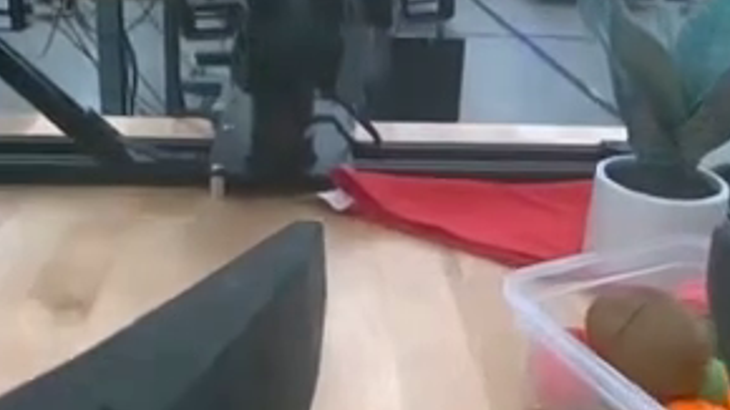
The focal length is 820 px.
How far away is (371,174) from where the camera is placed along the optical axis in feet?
2.310

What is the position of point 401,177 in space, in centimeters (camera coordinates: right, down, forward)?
(3.3, -2.5, 71.6)

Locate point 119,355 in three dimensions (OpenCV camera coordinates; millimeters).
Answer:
(-21, 13, 74)

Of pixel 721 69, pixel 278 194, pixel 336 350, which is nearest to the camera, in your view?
pixel 336 350

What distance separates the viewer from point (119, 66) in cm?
198.8

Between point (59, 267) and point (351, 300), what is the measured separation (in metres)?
0.207

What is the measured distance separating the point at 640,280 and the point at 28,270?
412 millimetres

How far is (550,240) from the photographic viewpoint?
0.649 metres

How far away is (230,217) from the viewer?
0.677m

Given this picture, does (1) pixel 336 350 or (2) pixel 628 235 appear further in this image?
(2) pixel 628 235

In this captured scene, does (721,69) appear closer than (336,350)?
No

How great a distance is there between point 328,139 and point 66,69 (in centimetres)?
150.7

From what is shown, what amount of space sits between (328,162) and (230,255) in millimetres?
150

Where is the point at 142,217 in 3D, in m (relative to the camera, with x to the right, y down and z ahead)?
(-0.176, 0.008, 0.672)

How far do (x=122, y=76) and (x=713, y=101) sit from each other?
170.5 cm

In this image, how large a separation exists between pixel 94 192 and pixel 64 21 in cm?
145.4

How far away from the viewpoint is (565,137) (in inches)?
34.85

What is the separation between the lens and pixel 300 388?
101 millimetres

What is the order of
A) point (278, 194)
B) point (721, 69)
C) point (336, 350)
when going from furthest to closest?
point (278, 194) → point (721, 69) → point (336, 350)

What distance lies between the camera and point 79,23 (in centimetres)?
201.0

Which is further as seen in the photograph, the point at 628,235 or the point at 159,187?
the point at 159,187

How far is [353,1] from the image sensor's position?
0.534 metres

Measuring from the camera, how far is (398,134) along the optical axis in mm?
855
